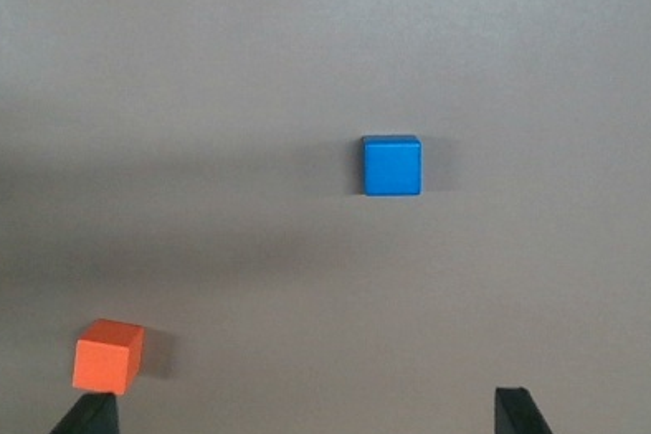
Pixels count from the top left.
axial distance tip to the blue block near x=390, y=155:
40.6 cm
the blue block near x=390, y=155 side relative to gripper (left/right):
Right
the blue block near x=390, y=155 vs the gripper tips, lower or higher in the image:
Higher
